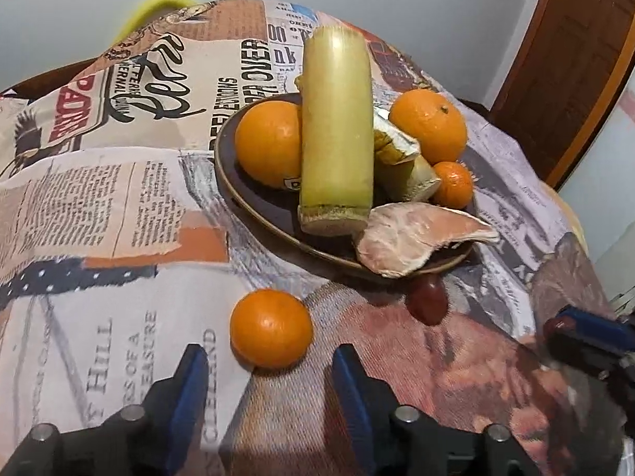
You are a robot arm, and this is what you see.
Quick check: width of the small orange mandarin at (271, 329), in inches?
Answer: 1.3 in or so.
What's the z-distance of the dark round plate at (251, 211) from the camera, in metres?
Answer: I'd estimate 0.167 m.
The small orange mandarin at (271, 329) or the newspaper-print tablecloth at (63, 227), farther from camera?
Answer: That's the newspaper-print tablecloth.
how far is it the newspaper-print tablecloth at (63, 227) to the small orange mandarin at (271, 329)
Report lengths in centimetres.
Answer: Straight line: 13.7 cm.
